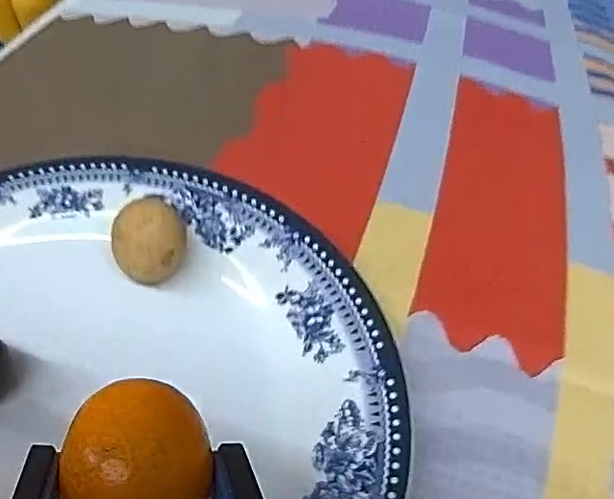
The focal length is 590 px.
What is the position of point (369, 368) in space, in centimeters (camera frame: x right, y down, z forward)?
(2.0, 3.5, 17.6)

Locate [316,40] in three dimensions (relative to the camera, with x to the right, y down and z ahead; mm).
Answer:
(11, -123, 338)

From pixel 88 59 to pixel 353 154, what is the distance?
0.550 ft

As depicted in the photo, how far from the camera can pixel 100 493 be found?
0.313 feet

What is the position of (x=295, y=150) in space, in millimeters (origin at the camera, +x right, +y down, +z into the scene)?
(-4, -44, 263)

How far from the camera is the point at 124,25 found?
1.141 feet

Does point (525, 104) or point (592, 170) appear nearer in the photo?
point (592, 170)

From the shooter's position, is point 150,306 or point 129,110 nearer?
point 150,306

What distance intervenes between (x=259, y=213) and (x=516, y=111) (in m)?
0.174

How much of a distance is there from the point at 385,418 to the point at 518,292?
0.086 metres

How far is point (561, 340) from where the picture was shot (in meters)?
0.206

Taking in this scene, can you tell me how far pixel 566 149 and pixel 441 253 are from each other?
0.116 meters

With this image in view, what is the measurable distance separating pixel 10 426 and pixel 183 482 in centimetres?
9.0

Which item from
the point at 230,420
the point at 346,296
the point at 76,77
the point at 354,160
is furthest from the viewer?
the point at 76,77

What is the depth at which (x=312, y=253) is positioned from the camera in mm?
203

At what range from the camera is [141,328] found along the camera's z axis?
18.8 centimetres

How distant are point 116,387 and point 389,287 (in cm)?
12.4

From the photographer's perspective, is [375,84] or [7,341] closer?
[7,341]

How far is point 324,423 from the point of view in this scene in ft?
0.546

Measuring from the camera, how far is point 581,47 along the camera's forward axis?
1.238 feet

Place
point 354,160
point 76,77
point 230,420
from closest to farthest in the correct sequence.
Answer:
point 230,420 < point 354,160 < point 76,77

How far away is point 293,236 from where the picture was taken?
0.208 metres

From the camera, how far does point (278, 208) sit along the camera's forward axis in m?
0.215
